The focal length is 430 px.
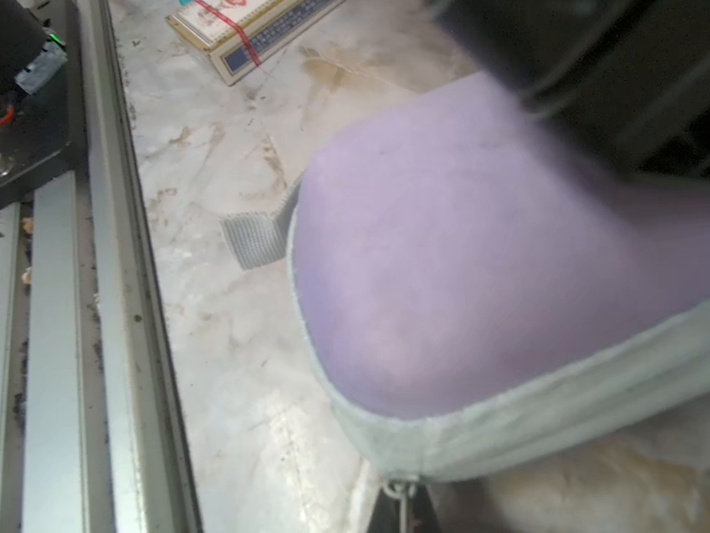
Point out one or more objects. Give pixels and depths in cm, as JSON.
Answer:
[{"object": "lilac sleeve", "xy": [461, 264], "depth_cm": 7.9}, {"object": "card box", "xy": [261, 4], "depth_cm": 22.5}, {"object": "metal rail", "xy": [114, 277], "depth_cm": 18.8}]

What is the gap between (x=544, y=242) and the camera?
74 mm

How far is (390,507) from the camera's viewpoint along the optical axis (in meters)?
0.09

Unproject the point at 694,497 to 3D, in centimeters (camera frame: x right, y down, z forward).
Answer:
(7.5, 4.8, 8.8)

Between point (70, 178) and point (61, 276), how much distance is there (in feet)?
0.20

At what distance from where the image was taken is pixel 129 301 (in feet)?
0.60

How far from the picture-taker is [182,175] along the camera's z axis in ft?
0.68

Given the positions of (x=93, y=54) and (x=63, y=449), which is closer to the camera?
(x=63, y=449)

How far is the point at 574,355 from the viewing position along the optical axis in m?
0.07

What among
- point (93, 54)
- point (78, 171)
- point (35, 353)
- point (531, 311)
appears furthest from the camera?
point (93, 54)

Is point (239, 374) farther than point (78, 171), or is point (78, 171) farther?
point (78, 171)

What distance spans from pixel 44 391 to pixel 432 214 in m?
0.16

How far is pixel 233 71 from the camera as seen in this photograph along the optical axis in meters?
0.23

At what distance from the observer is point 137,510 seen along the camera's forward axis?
13.5 centimetres

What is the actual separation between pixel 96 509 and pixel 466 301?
0.13 meters

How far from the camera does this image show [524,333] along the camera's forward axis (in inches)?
2.79

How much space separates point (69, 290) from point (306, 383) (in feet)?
0.39

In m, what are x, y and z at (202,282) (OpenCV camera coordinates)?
(-0.056, 0.006, 0.170)
